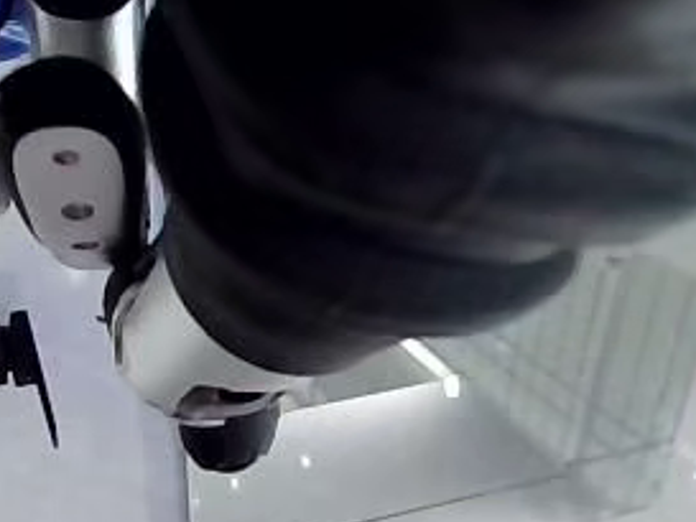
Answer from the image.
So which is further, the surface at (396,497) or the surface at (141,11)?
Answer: The surface at (396,497)
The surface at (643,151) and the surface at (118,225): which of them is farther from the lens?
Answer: The surface at (118,225)
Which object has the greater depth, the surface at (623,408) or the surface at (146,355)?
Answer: The surface at (623,408)
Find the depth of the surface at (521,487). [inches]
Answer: 37.6 in
